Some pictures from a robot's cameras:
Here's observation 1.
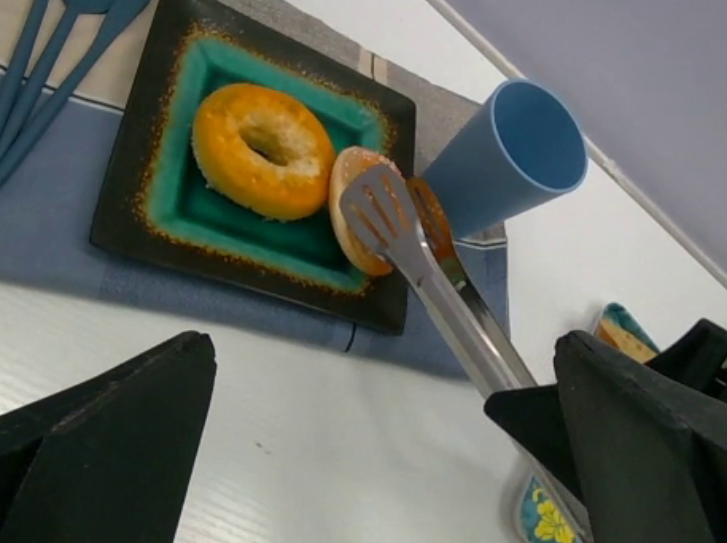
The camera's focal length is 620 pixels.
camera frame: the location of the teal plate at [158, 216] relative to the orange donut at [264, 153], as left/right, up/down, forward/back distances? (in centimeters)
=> Left by 5.3 cm, down by 4.5 cm, back by 3.9 cm.
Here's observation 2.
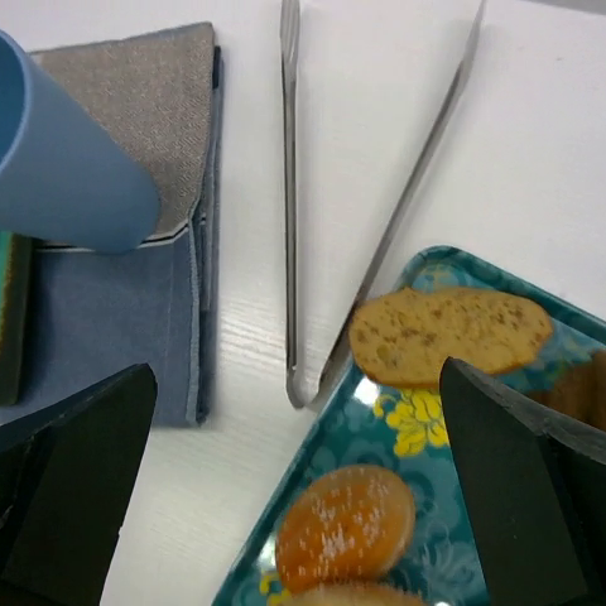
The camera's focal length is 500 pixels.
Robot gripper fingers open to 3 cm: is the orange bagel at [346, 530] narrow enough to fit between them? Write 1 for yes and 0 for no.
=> 0
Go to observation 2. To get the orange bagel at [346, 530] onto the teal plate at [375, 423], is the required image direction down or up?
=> Up.
